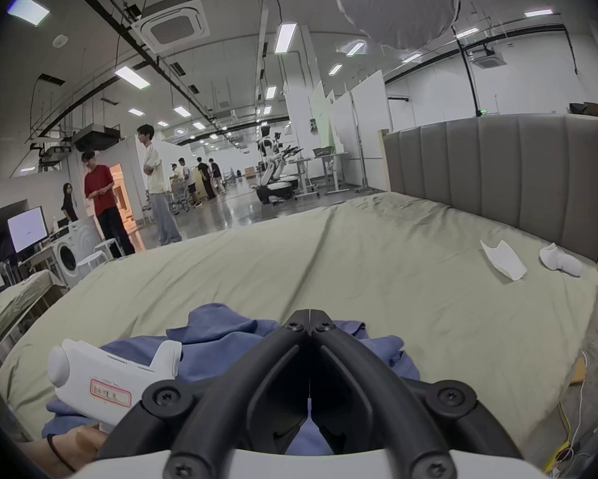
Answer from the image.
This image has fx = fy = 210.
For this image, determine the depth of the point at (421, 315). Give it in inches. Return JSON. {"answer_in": 11.4}
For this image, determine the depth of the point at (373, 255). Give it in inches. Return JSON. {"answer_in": 20.2}
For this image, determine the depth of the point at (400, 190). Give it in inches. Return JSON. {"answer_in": 40.2}
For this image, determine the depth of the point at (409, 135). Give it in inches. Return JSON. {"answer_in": 31.5}
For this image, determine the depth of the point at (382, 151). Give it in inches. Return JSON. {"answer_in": 42.5}
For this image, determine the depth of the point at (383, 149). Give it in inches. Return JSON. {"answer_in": 41.6}
